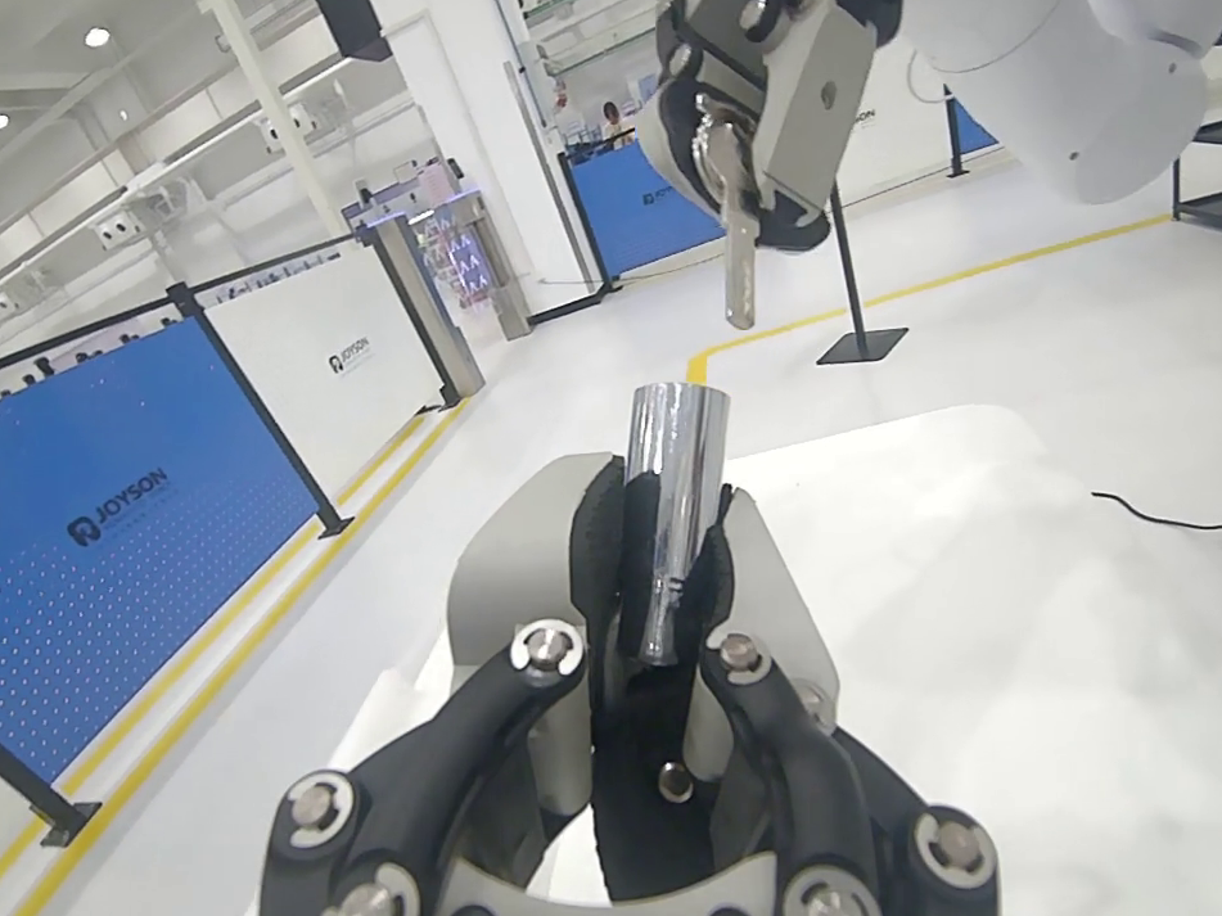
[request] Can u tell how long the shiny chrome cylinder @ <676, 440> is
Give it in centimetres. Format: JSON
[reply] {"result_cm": 5.1}
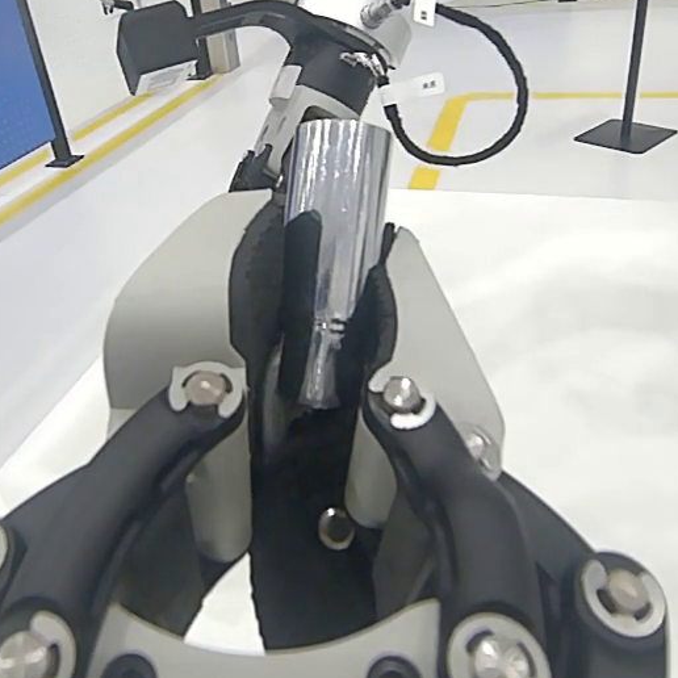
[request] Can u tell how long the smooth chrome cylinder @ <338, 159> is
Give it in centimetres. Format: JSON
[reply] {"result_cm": 5.4}
